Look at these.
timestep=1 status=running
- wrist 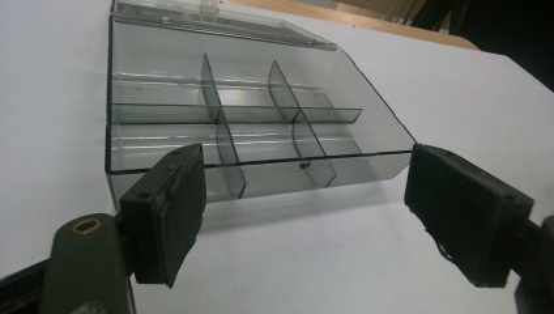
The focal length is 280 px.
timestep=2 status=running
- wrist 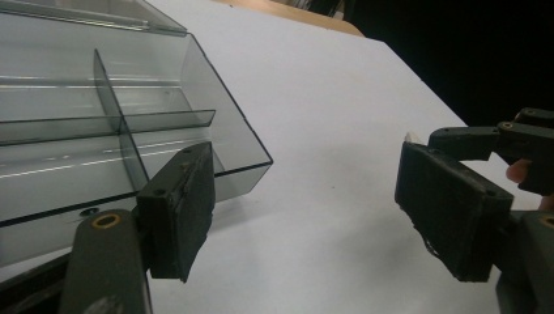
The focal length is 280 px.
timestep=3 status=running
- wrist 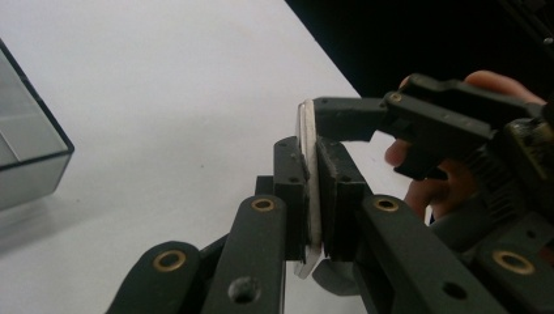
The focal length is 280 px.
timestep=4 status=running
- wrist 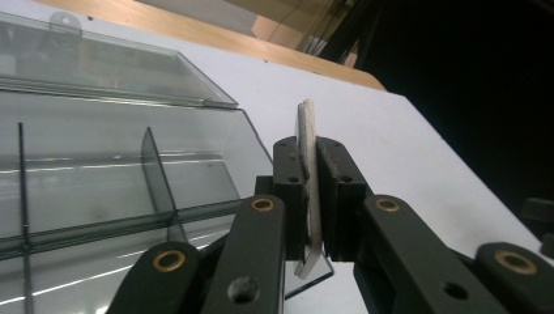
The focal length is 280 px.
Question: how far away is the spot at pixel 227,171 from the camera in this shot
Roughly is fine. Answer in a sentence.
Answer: The depth at the spot at pixel 227,171 is 22cm.

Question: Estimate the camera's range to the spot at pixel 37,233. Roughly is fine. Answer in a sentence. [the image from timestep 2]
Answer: The camera sees the spot at pixel 37,233 at a depth of 10cm.

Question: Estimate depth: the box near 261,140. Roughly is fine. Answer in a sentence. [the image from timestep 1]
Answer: The box near 261,140 lies at roughly 21cm from the camera.

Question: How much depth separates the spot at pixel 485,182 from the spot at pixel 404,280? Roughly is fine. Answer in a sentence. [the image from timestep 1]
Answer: Relative to the spot at pixel 485,182, the spot at pixel 404,280 is further back by 10cm.

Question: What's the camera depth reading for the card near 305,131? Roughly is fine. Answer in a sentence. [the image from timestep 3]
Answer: Along the camera's viewing axis, the card near 305,131 is 11cm out.

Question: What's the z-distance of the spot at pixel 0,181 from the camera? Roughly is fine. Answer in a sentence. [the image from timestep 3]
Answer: The spot at pixel 0,181 has a depth from the camera of 9cm.

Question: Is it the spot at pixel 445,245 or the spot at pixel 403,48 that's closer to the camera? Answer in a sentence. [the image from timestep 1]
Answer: Between the spot at pixel 445,245 and the spot at pixel 403,48, the one closer to the camera is the spot at pixel 445,245.

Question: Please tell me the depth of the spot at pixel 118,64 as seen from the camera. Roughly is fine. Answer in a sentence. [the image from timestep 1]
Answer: The depth of the spot at pixel 118,64 is 21cm.

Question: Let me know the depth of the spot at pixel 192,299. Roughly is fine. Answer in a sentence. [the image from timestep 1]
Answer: From where the picture was taken, the spot at pixel 192,299 is about 13cm away.

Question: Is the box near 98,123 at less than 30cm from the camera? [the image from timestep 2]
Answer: Yes.

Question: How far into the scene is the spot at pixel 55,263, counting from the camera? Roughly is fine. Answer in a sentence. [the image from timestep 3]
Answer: Relative to the camera, the spot at pixel 55,263 sits at a depth of 12cm.

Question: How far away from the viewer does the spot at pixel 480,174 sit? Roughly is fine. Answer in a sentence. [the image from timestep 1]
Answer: The spot at pixel 480,174 is at a depth of 8cm.

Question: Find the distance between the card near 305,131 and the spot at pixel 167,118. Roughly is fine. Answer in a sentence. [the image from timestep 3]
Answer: From the card near 305,131 to the spot at pixel 167,118 it is 13cm.

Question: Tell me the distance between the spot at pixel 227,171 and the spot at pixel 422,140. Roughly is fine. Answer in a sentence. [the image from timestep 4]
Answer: The spot at pixel 227,171 and the spot at pixel 422,140 are 42cm apart.

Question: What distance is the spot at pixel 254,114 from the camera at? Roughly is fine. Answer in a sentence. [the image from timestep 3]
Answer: The spot at pixel 254,114 appears at a camera distance of 28cm.

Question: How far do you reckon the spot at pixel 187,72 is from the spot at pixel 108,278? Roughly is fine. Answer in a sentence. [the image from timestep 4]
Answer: The spot at pixel 108,278 lies at a distance from the spot at pixel 187,72 of about 18cm.

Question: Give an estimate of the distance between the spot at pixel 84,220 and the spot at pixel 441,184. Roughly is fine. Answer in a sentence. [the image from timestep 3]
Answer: As the crow flies, the spot at pixel 84,220 to the spot at pixel 441,184 is 21cm.

